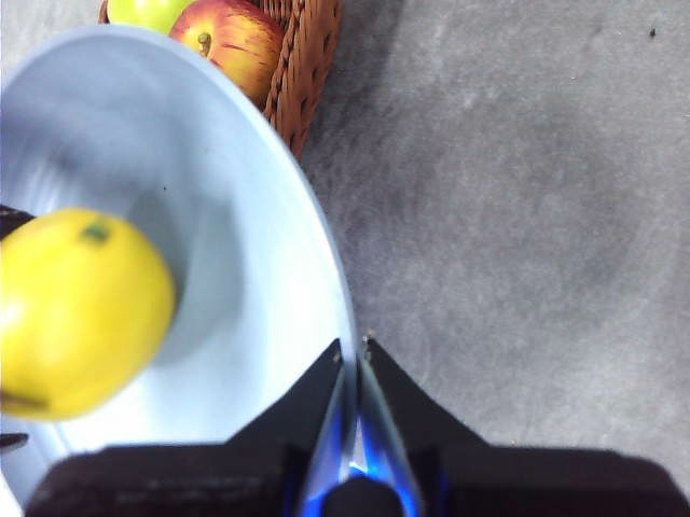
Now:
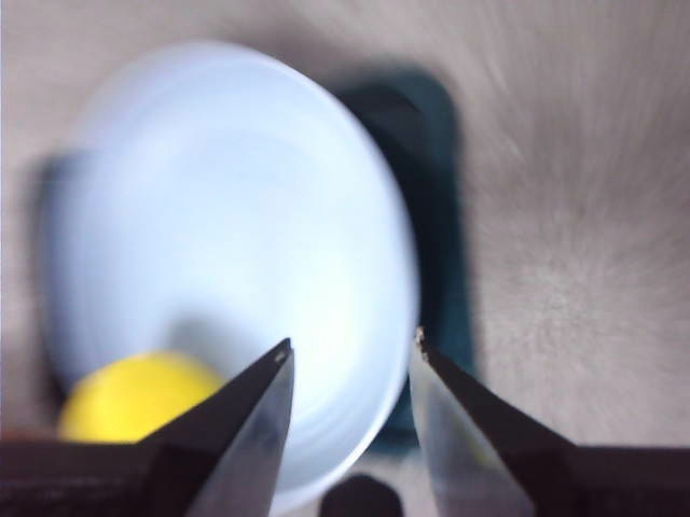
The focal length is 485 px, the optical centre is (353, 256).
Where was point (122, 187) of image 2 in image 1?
out of view
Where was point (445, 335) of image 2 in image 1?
out of view
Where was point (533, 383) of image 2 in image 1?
out of view
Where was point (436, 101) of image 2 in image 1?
out of view
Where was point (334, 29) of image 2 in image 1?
out of view
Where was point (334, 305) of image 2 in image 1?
out of view
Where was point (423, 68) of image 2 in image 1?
out of view
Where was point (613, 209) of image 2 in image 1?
out of view
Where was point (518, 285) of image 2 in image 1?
out of view
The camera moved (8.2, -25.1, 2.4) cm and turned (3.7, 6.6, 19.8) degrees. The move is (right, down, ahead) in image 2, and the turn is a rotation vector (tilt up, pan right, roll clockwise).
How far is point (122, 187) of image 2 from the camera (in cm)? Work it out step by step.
Match in image 1: out of view, so can't triangulate
Estimated depth ≈ 24.7 cm
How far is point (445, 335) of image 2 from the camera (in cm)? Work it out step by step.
Match in image 1: out of view, so can't triangulate
Estimated depth ≈ 19.5 cm
